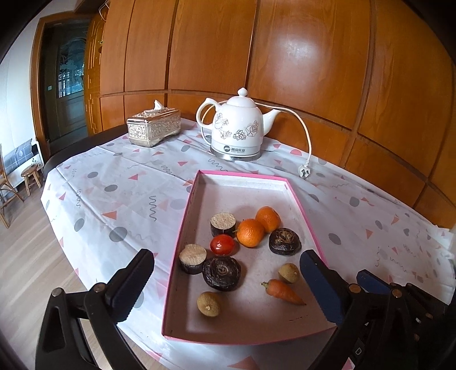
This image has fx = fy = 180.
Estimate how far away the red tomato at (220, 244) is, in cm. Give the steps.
Real size ~ 3.3 cm
Edges: (209, 244), (235, 244)
Size in pixels = 235 - 209 = 26 px
Distance from the camera = focal length * real size / size in pixels = 180 * 3.3 / 26 = 22.8 cm
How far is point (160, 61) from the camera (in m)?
0.57
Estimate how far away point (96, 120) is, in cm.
160.8
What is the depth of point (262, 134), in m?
0.46
